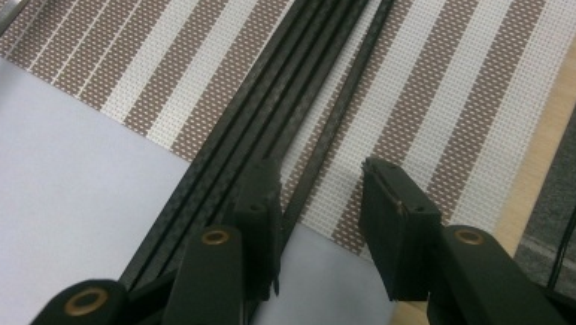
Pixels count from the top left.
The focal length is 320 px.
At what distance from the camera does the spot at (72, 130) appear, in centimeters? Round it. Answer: 13 cm.
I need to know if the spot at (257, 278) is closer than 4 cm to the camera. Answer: No.
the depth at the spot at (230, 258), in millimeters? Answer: Its depth is about 63 mm.
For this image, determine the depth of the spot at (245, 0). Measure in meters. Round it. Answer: Roughly 0.13 m.
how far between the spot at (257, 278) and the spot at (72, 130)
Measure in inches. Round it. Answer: Somewhere around 4 in.
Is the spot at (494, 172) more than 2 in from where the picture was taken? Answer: Yes.
